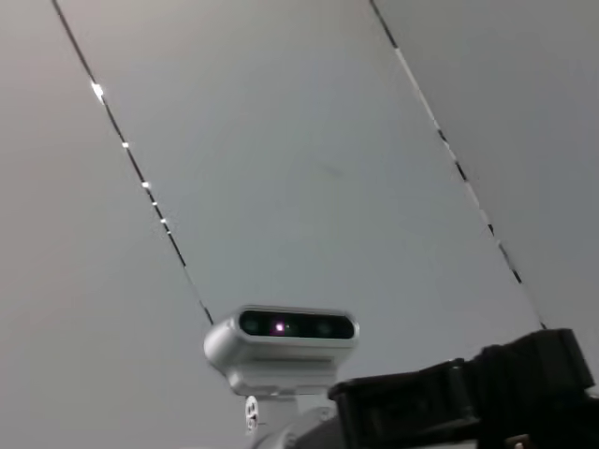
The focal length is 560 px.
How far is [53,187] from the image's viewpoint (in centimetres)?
74.0

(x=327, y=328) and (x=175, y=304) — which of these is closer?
(x=327, y=328)

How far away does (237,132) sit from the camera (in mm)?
774

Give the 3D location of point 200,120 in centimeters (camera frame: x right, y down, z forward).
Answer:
(-14.3, -14.3, 76.9)

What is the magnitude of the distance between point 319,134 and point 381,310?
25.7 cm

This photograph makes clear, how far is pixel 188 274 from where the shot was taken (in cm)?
74.7

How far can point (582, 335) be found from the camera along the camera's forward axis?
71.7 centimetres

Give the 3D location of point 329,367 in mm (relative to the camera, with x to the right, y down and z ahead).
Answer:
(14, 86, 346)

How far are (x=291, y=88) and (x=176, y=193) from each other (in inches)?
8.46

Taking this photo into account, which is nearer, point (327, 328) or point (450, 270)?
point (327, 328)

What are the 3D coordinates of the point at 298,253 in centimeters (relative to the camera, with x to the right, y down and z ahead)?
(-1.1, 3.7, 76.5)

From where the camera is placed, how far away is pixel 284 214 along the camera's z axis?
0.769 m

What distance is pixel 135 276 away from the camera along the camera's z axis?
2.421 feet

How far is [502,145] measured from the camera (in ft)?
2.272

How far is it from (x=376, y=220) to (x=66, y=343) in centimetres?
43.2

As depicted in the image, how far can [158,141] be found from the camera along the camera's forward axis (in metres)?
0.760

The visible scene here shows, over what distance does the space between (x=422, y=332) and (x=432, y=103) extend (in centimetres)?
31.8

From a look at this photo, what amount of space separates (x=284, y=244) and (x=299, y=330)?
1.421 feet

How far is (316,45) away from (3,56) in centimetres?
41.4

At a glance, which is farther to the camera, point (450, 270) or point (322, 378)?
point (450, 270)

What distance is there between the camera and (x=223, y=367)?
0.333 metres
